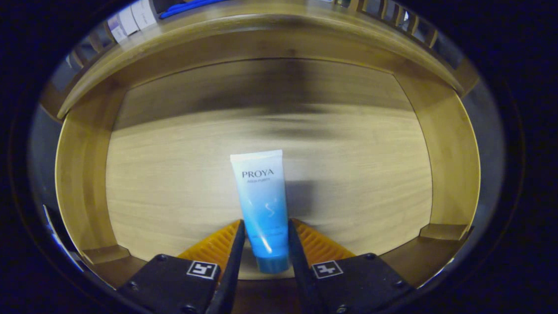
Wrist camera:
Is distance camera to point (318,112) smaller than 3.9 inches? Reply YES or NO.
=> NO
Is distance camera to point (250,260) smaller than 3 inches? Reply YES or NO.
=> NO
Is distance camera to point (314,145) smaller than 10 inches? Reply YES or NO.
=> YES
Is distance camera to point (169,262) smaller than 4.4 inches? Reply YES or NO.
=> YES
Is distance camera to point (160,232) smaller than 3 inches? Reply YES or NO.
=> NO
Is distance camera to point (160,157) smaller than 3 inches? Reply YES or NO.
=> NO
